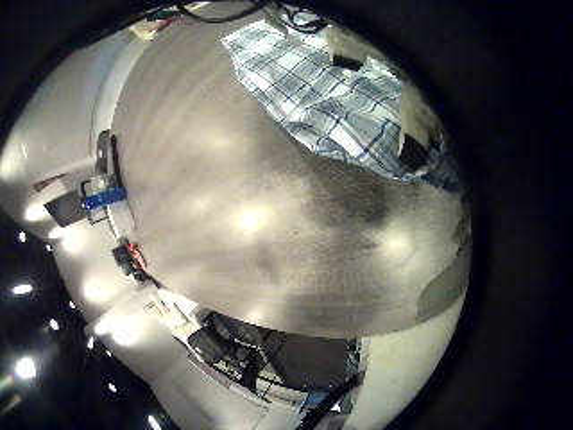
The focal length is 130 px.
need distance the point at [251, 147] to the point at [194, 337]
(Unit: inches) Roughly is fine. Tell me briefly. Around 57 inches, point to point.
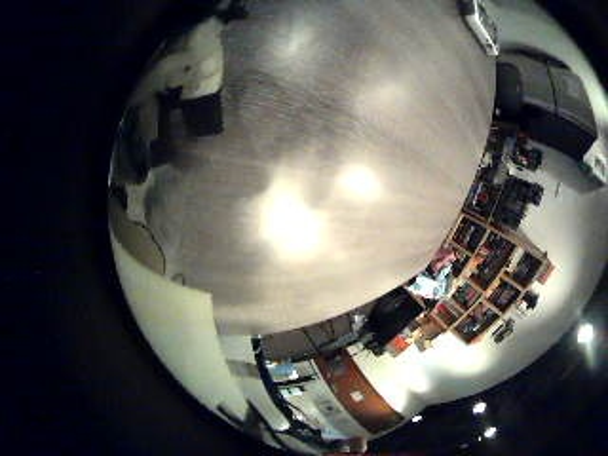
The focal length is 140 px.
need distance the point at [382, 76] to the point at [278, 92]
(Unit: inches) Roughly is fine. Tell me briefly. Around 4 inches, point to point.
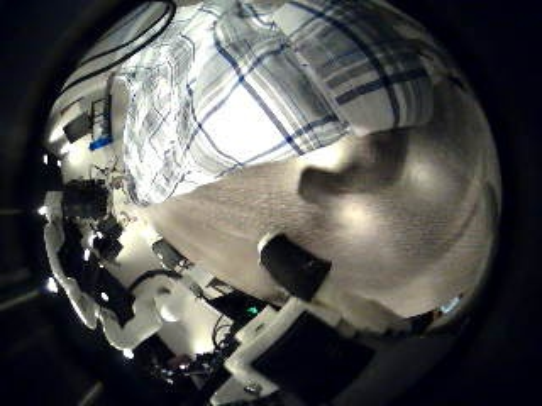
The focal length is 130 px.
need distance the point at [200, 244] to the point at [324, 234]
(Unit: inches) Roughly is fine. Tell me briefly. Around 10 inches, point to point.
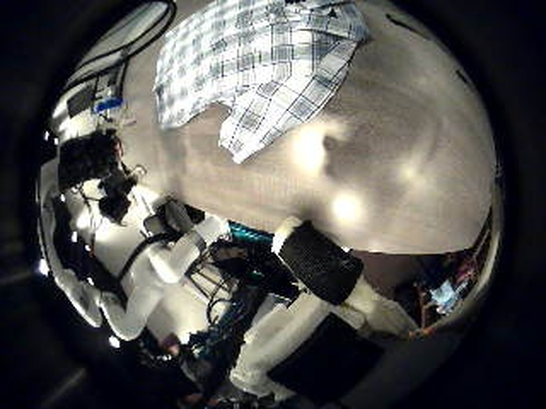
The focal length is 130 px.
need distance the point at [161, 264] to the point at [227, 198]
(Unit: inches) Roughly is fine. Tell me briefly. Around 13 inches, point to point.
